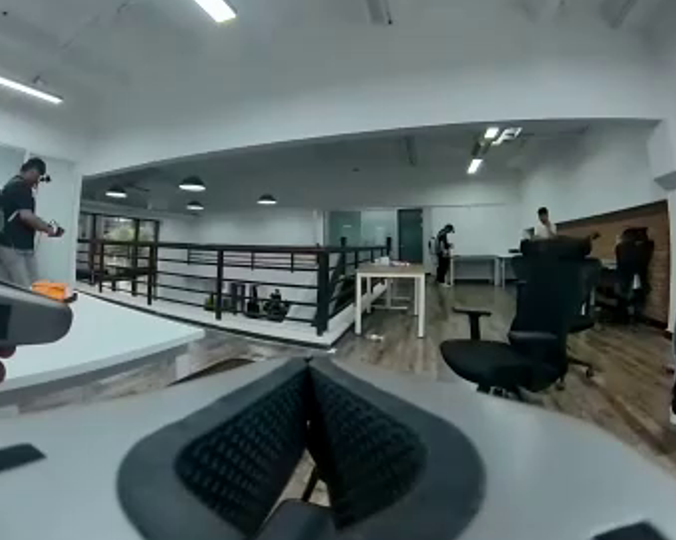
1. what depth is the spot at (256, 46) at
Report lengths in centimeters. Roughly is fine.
Somewhere near 296 cm.
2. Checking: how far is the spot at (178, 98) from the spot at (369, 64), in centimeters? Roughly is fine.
Around 275 cm, point to point.
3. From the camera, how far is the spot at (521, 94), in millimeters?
The depth is 2329 mm.
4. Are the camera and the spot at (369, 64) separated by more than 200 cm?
Yes.
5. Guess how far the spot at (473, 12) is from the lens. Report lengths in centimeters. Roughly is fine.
230 cm, roughly.
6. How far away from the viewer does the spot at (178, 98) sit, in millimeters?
Roughly 3417 mm.
